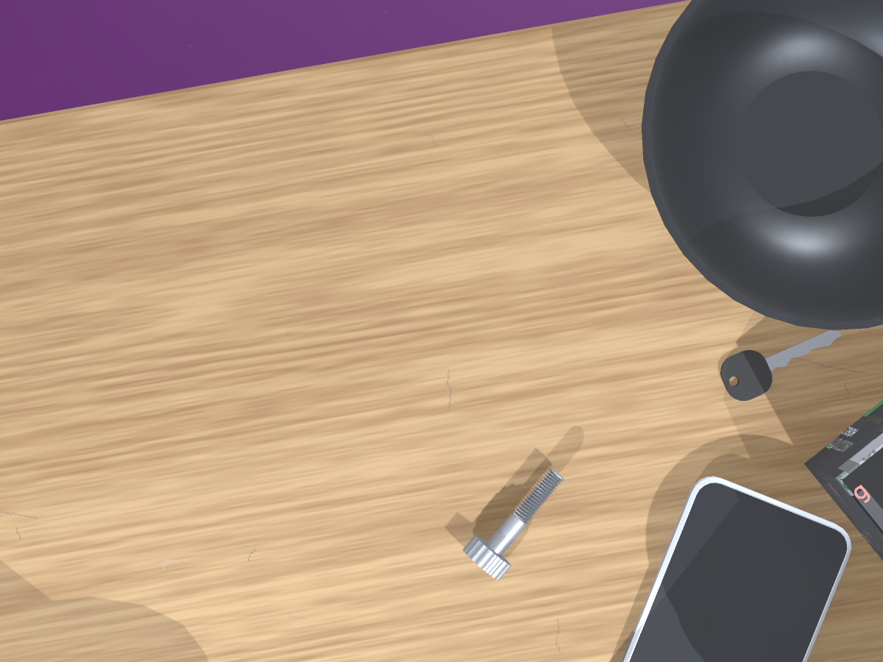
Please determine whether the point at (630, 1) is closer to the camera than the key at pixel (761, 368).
no
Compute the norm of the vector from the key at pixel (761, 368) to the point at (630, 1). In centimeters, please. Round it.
78
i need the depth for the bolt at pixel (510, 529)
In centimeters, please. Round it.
78
